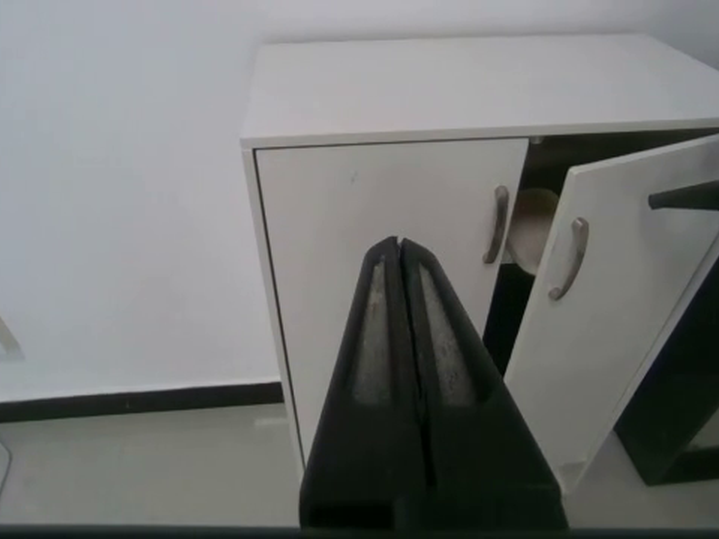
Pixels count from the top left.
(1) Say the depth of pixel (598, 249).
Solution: 0.438 metres
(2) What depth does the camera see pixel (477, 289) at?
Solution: 0.497 metres
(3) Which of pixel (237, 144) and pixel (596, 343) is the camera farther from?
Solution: pixel (237, 144)
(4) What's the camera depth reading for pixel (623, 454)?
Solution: 0.900 metres
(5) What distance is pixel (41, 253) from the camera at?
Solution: 0.705 metres
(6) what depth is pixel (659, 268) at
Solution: 0.485 metres
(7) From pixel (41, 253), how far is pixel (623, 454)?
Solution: 1.027 metres
